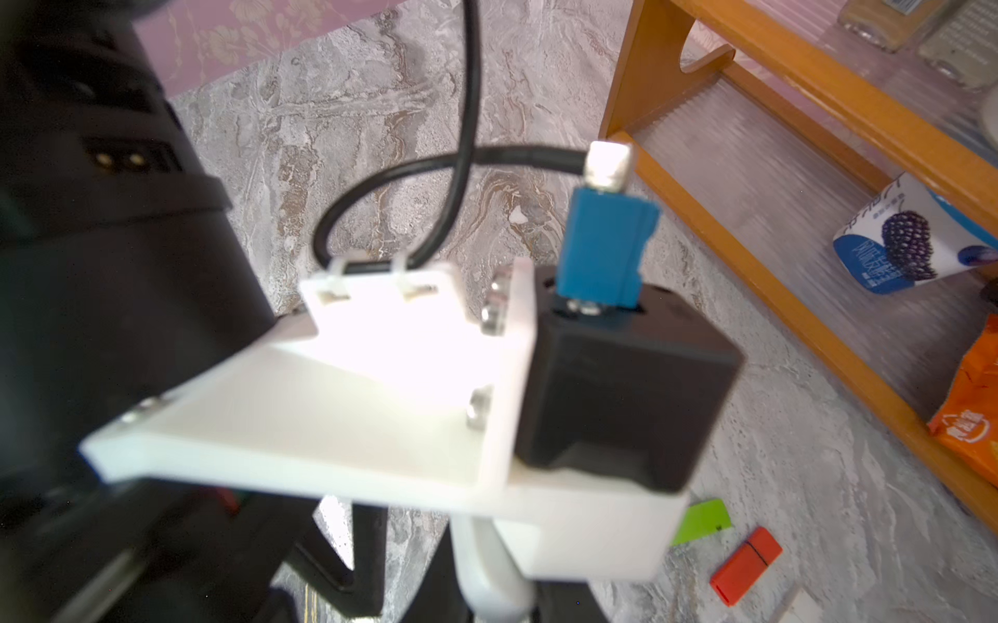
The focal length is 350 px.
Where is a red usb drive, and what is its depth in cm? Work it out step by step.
Location: (745, 564)
Endpoints: (718, 596), (772, 536)
Apparent span = √((772 − 718)² + (596 − 536)²) = 81 px
Actual span ≈ 5.5 cm
Distance = focal length × actual span ÷ apparent span = 350 × 5.5 ÷ 81 = 23.8 cm
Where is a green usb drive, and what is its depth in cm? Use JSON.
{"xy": [701, 520], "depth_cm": 25.3}
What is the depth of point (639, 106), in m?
0.36
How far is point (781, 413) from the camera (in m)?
0.28
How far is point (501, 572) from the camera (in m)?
0.06
